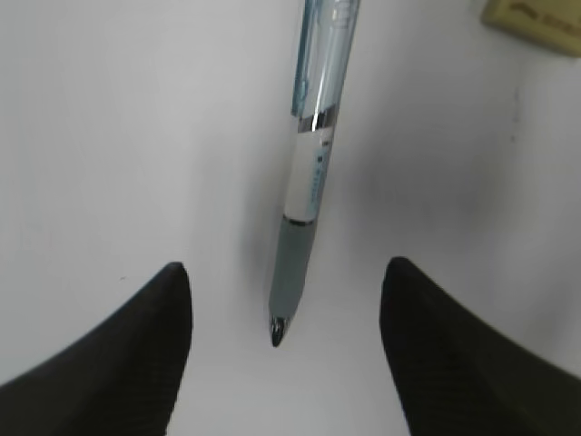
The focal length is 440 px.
**A person stands opposite the camera, facing it. Is 'reach left from the blue pen at pixel [329, 20]' the right advice for getting the yellow eraser at pixel [549, 23]?**
Yes

**Counting objects from the left edge of the photo, would the yellow eraser at pixel [549, 23] be counted before the blue pen at pixel [329, 20]?**
No

